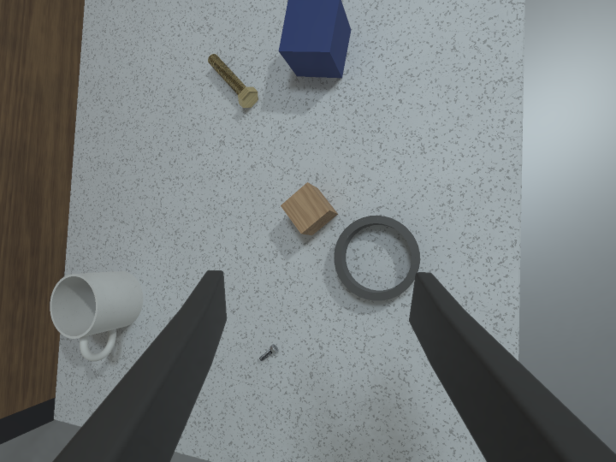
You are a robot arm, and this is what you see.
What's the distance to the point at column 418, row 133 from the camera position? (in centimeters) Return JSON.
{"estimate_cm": 40.7}
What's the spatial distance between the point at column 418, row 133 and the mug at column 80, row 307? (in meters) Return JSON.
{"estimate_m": 0.511}
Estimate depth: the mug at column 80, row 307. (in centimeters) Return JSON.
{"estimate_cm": 50.7}
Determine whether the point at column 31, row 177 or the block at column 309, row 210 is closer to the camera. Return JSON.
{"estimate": "block at column 309, row 210"}
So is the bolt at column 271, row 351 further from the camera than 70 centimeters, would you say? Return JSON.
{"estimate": false}
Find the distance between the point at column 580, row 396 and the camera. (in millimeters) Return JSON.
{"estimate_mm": 1039}
